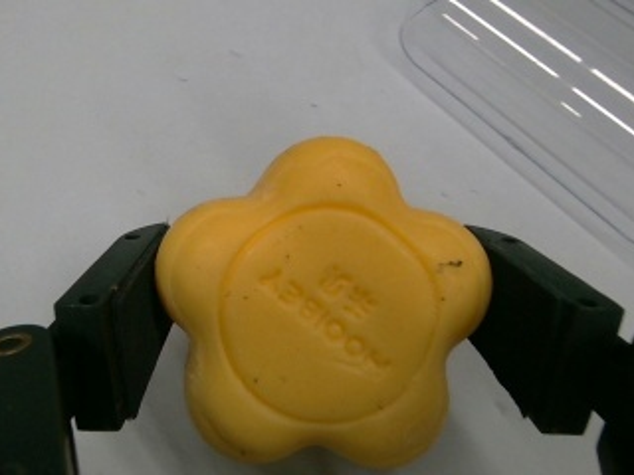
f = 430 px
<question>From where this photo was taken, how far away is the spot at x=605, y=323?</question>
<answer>7.1 cm</answer>
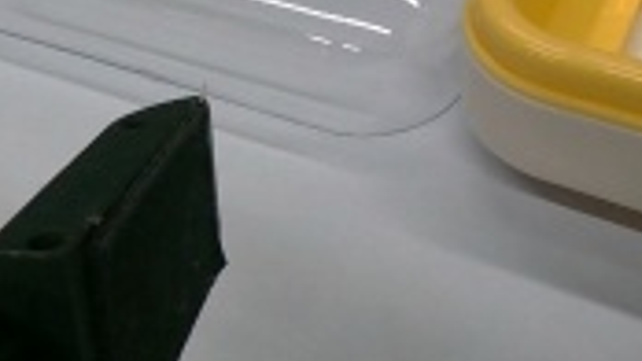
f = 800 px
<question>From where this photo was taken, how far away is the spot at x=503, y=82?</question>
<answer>12.9 cm</answer>
